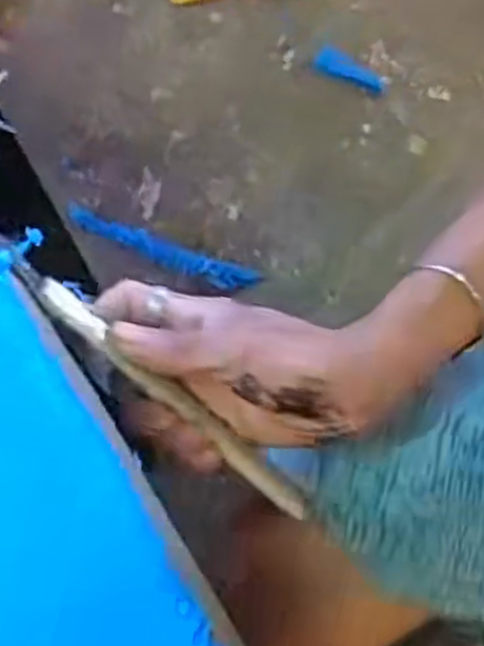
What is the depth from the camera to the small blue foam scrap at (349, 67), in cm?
89.9
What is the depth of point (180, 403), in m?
0.366
